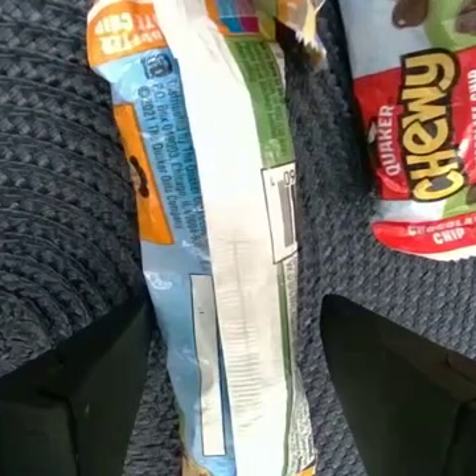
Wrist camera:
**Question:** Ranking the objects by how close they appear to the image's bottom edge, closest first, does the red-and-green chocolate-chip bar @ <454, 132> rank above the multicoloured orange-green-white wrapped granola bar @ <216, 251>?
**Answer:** no

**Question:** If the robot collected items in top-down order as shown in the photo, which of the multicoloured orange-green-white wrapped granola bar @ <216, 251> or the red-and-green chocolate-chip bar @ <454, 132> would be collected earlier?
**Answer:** the red-and-green chocolate-chip bar

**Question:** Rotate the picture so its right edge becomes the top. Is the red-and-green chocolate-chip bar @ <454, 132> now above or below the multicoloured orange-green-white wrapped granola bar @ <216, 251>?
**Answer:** above

